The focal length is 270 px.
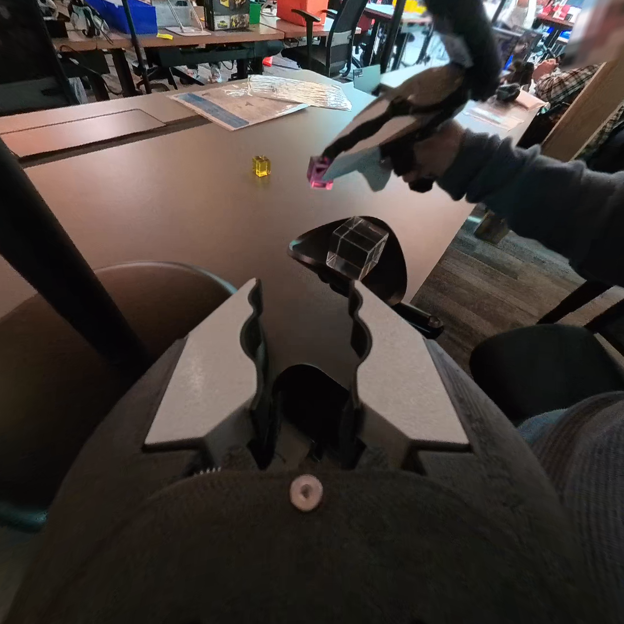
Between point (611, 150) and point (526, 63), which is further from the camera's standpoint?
point (611, 150)

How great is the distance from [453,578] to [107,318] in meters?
0.218

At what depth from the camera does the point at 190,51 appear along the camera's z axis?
163.2cm

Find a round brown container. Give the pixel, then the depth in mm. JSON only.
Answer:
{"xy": [156, 294], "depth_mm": 269}

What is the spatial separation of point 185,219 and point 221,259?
99 mm

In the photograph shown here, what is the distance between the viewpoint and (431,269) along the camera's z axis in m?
0.411

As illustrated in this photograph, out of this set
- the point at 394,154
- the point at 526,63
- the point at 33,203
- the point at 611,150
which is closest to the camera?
the point at 33,203

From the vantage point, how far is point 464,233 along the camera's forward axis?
200.5cm

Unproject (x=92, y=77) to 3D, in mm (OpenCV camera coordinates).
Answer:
(-1271, -1360, 1529)

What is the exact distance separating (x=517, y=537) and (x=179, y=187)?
1.703 feet

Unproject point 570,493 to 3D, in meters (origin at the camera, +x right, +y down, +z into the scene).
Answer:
(0.178, 0.124, 0.187)

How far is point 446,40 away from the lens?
0.240 meters

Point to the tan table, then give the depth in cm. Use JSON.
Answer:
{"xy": [163, 204], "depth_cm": 40.0}

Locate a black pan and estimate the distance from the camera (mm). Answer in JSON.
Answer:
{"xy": [394, 267], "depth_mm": 267}

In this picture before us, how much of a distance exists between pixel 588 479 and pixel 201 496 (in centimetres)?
26.2

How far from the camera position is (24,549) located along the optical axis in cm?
17.6

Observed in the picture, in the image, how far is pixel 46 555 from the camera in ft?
0.149

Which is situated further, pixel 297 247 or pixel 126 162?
pixel 126 162

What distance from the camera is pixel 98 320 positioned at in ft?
0.581

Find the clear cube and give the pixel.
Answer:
(356, 248)

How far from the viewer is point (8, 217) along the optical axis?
0.114 meters
